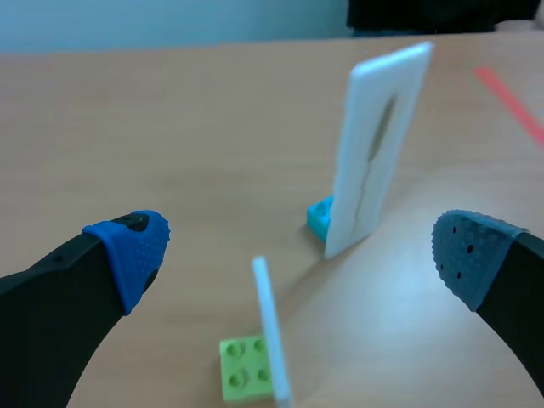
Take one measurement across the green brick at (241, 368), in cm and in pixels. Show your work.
Physical size ≈ 2.9 cm
Endpoints: (221, 372), (269, 365)
Apparent size = √((269 - 221)² + (372 - 365)²) = 49 px
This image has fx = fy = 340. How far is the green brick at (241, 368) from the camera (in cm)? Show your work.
Depth = focal length · physical size / apparent size = 340 · 2.9 / 49 = 20.1 cm
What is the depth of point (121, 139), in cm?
34.6
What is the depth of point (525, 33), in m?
0.483
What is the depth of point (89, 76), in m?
0.425
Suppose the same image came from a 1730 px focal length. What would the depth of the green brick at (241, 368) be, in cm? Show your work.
Depth = focal length · physical size / apparent size = 1730 · 2.9 / 49 = 102.4 cm
